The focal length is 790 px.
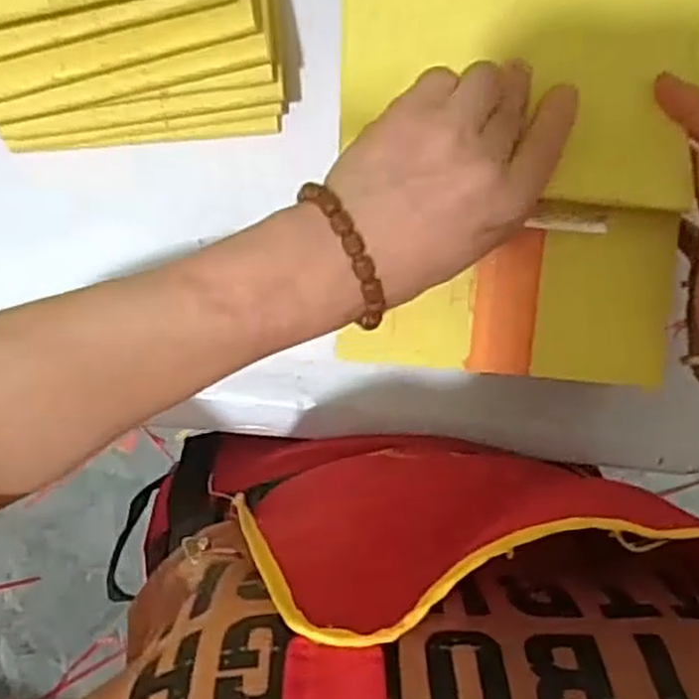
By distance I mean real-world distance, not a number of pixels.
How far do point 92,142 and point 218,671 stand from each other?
334 millimetres

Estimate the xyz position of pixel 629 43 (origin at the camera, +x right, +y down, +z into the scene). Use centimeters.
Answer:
(12.3, -13.3, 36.3)

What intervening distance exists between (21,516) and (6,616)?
0.181 m

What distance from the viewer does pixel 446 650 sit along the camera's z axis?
20.7 cm

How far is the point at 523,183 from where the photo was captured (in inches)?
12.57

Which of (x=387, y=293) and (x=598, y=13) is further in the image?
(x=598, y=13)

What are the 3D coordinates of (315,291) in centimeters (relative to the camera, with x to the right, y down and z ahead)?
(-1.3, -2.1, 30.8)

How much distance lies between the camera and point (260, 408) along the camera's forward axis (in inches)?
18.00

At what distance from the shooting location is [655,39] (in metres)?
0.359

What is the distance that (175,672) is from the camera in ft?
0.663

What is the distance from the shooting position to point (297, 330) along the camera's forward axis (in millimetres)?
310

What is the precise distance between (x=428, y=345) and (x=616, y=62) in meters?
0.149

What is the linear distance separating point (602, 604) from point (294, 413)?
256 millimetres

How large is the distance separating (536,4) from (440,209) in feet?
0.436

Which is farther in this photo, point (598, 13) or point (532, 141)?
point (598, 13)

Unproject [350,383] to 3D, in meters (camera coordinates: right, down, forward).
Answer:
(0.001, 0.022, 0.465)

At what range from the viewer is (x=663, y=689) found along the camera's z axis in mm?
199

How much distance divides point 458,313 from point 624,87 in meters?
0.122

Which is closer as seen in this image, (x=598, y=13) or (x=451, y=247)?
(x=451, y=247)

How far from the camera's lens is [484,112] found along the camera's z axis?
0.319m

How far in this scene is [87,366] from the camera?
0.914ft
